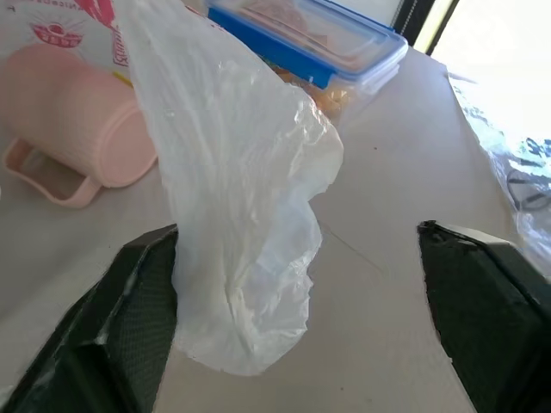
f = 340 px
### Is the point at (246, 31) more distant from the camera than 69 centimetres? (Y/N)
N

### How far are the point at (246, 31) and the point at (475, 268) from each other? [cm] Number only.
34.0

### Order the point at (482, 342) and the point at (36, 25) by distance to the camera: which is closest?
point at (482, 342)

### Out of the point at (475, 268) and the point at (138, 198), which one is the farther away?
point at (138, 198)

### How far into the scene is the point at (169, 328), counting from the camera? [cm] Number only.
7.6

